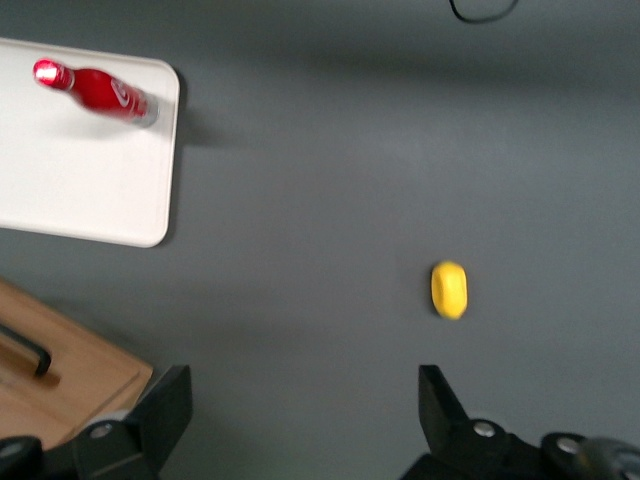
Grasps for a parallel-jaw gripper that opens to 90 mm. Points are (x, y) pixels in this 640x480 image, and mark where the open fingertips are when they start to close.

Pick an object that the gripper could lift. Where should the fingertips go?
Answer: [[425, 289], [468, 286]]

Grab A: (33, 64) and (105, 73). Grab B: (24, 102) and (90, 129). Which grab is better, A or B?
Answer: A

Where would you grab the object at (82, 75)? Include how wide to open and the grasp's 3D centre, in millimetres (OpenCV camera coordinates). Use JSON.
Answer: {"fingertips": [[51, 107], [95, 63]], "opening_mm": 69, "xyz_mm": [-268, -165, 406]}

